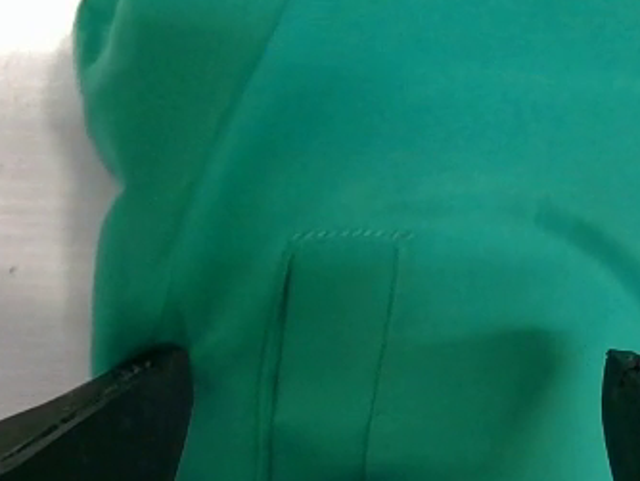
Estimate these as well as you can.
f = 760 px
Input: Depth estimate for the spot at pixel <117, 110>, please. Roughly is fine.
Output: 13 cm.
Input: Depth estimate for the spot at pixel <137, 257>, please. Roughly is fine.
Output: 14 cm.
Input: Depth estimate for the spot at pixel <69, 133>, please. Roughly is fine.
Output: 14 cm.
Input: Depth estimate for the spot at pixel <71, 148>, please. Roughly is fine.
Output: 14 cm.
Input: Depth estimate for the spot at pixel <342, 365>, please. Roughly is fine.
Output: 15 cm.
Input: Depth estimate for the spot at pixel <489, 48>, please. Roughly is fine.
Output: 14 cm.
